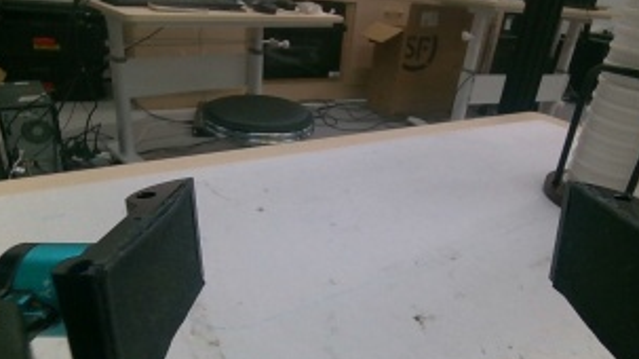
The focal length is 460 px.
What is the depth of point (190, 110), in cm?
253.7
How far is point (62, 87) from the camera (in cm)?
243.6
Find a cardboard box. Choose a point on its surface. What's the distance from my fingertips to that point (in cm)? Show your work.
Where the fingertips would meet: at (374, 230), depth ≈ 11.4 cm
Cardboard box: at (420, 49), depth ≈ 267.5 cm
Forward = object depth − fingertip depth = 267.5 − 11.4 = 256.1 cm
Right of the fingertips ≈ 48.6 cm
Down from the fingertips ≈ -88.8 cm
Distance = √(forward² + right² + down²) = √(256.1² + 48.6² + (-88.8)²) = 275.4 cm
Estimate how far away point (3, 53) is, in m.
2.33
